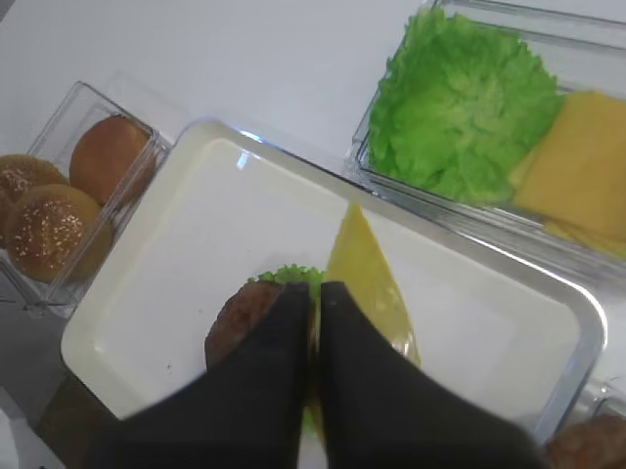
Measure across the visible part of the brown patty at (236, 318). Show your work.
True span ≈ 6.9 cm
Opposite edges: (205, 353), (269, 281)
Span in pixels = √((269 - 205)² + (353 - 281)²) = 96 px
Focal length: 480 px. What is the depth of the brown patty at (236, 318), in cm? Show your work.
Distance = focal length × true span / span in pixels = 480 × 6.9 / 96 = 34.5 cm
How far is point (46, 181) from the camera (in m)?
0.47
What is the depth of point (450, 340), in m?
0.32
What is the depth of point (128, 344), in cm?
42.4
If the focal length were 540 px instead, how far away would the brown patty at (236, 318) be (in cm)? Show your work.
Distance = focal length × true span / span in pixels = 540 × 6.9 / 96 = 38.8 cm
